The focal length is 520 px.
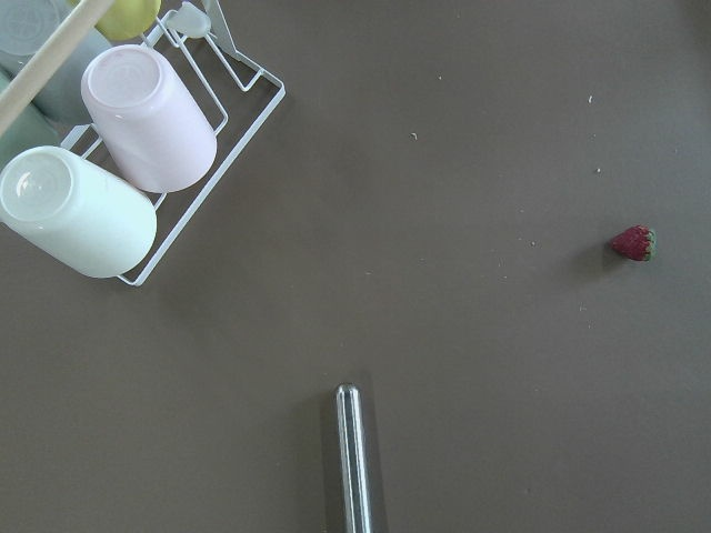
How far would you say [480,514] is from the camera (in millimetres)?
447

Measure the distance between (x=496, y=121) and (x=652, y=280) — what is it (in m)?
0.208

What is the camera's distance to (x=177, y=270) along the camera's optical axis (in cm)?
46.2

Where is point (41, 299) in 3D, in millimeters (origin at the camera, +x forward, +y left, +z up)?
(454, 277, -26)

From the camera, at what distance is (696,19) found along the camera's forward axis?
0.514m

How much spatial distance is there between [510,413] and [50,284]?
0.423 m

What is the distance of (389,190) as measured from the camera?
1.573 ft

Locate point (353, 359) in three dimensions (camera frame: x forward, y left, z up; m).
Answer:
(0.459, 0.002, -0.080)

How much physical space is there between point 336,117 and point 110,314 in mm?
271

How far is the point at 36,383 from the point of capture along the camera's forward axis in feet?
1.460

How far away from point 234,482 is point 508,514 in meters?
0.238

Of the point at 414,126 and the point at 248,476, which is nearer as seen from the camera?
the point at 248,476

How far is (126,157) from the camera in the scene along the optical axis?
344 mm

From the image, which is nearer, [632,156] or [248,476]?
[248,476]

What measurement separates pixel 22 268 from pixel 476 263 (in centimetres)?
40.6

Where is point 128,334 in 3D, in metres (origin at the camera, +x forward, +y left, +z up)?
(0.453, 0.200, -0.057)

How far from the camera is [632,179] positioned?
1.609ft

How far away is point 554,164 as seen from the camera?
489 mm

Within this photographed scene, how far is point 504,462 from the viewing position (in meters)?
0.453

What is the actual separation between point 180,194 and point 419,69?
0.833 ft
